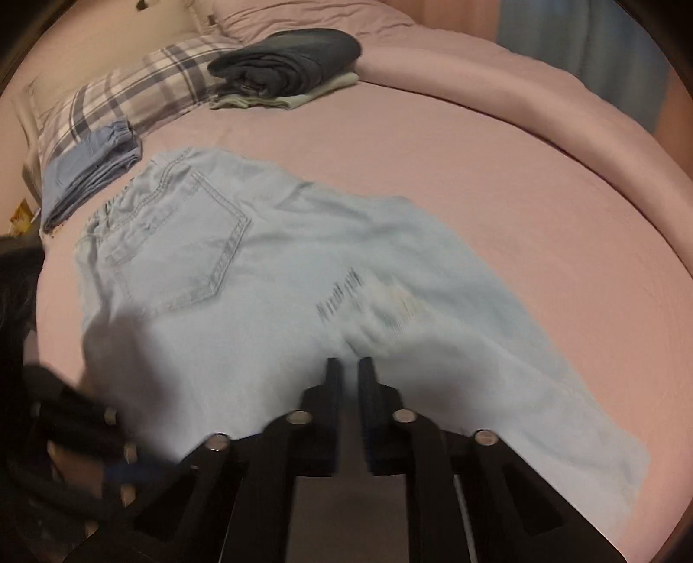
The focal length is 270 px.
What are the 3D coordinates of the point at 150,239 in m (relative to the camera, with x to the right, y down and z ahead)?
(-0.147, -0.040, 0.162)

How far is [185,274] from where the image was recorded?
0.467ft

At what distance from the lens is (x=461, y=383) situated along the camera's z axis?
0.105 meters

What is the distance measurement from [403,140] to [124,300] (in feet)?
0.958

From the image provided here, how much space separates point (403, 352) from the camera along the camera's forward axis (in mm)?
115

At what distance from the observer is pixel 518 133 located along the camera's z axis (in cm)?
27.8

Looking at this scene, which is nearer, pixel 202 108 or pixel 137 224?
pixel 137 224

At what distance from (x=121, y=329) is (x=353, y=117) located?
0.332 metres

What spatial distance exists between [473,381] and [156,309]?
0.582 ft

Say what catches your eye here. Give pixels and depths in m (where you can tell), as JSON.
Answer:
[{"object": "rolled pink duvet", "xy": [519, 87]}, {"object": "plaid pillow", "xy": [129, 90]}, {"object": "jeans", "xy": [259, 282], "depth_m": 0.140}, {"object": "folded blue garment", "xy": [90, 173]}]

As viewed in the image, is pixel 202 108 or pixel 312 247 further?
pixel 202 108

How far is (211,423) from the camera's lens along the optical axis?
0.343 ft

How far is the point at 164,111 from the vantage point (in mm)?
371

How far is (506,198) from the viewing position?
0.192m

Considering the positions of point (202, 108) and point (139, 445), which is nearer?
point (139, 445)

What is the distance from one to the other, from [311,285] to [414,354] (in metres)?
0.062

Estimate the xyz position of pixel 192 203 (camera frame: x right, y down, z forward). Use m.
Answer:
(-0.114, -0.067, 0.170)

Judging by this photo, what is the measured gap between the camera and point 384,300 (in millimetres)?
128
